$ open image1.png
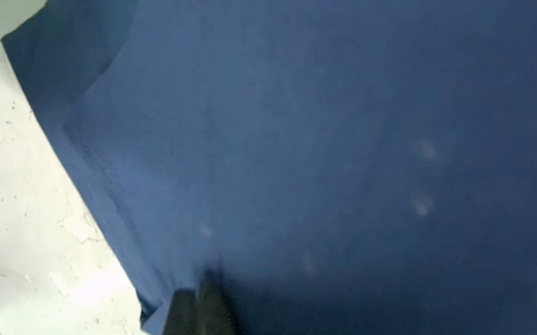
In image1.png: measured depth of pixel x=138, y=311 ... 6 inches
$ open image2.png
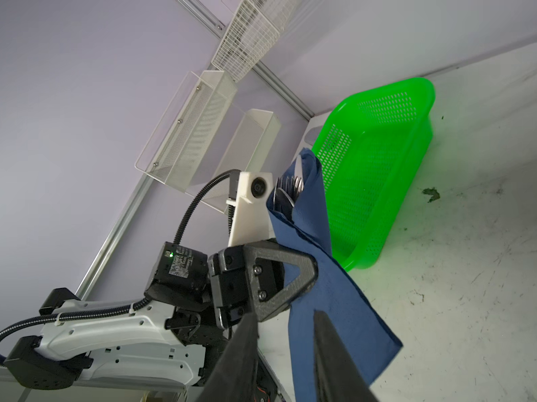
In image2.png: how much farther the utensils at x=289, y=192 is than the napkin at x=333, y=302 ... 2 inches
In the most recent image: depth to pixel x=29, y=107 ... 22 inches
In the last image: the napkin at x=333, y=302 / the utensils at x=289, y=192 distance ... 4 inches
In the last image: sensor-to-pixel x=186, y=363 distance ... 18 inches
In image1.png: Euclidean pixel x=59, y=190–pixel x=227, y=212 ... 4 inches
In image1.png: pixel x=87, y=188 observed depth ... 5 inches
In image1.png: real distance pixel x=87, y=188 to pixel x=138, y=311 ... 2 inches
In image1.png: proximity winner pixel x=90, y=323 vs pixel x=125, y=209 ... pixel x=125, y=209
